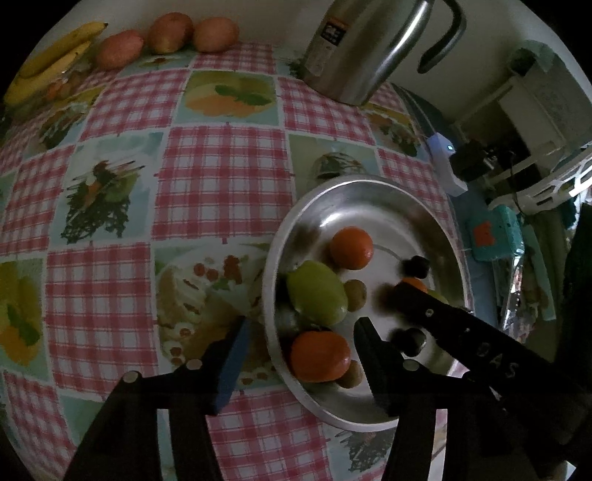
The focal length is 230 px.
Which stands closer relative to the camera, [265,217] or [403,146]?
[265,217]

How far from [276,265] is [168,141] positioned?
0.17m

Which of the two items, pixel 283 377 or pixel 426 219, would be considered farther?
pixel 426 219

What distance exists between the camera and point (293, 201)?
203 millimetres

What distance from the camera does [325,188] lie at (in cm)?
17.7

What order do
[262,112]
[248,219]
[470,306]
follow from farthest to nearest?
[470,306] → [262,112] → [248,219]

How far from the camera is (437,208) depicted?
0.925 feet

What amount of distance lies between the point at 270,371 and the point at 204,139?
21.8 centimetres

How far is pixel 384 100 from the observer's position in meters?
0.32

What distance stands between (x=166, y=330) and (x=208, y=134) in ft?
0.60

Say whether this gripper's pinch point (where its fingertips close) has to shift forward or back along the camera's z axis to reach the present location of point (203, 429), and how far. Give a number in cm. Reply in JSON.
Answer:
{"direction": "back", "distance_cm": 8.6}

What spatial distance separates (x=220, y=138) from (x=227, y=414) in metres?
0.25

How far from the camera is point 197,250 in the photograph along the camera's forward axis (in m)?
0.16

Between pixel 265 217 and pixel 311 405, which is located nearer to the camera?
pixel 311 405

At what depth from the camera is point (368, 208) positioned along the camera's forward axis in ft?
0.72

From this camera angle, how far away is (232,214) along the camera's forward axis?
0.593 ft

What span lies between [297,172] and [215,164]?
3.12 inches

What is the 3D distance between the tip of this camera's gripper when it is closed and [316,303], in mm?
27

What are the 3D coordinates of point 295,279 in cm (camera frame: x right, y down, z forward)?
(-0.3, 1.4, 16.2)

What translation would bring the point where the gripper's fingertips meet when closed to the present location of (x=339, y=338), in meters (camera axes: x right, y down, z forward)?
(0.026, 0.015, 0.008)

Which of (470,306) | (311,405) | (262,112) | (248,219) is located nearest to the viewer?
(311,405)

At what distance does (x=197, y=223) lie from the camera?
0.17 metres

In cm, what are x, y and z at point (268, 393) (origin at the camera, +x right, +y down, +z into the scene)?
(-2.5, 10.5, 15.7)

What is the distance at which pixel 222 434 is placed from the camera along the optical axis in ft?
0.44

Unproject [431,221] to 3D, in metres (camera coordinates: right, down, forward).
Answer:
(0.151, -0.045, 0.226)

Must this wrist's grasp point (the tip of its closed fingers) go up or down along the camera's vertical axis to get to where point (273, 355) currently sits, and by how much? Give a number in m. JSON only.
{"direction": "down", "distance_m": 0.025}

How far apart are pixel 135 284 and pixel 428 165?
1.346 ft
